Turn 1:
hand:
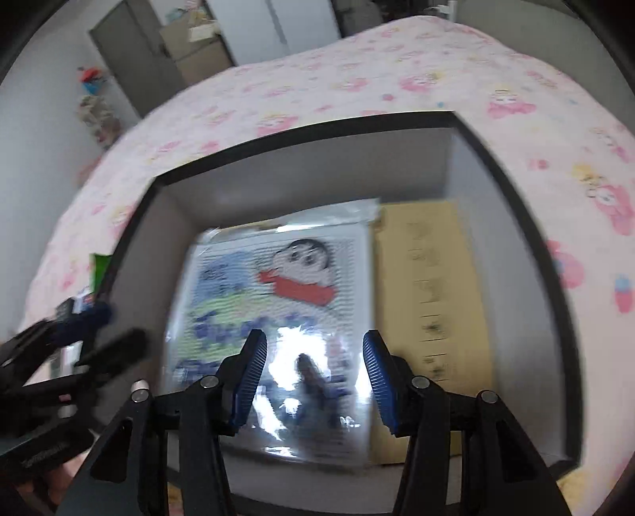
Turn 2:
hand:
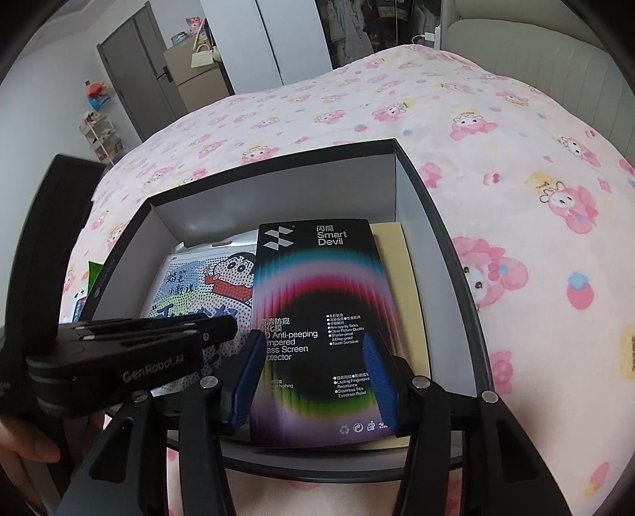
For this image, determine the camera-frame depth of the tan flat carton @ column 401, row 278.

Close to 7.8 in.

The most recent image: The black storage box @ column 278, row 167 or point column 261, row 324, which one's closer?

Pretty sure it's point column 261, row 324.

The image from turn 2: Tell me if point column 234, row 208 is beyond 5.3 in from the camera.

Yep

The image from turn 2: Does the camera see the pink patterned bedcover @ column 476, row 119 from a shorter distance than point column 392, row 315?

Nope

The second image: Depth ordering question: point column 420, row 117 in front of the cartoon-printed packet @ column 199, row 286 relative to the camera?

Nope

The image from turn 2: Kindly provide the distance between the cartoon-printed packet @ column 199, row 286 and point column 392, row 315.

It's about 7.2 in.

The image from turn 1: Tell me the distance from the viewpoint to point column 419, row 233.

Somewhere near 7.5 in.

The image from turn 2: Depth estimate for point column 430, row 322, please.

6.2 in from the camera.

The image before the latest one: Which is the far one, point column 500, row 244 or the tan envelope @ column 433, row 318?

The tan envelope @ column 433, row 318 is more distant.

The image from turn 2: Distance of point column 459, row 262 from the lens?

It's 4.3 in away.

